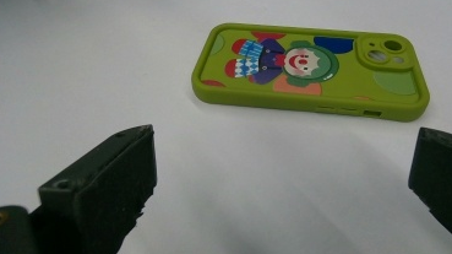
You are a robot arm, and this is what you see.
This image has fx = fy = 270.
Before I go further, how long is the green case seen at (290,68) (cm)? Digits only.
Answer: 15.0
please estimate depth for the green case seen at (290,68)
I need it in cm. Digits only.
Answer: 18.3
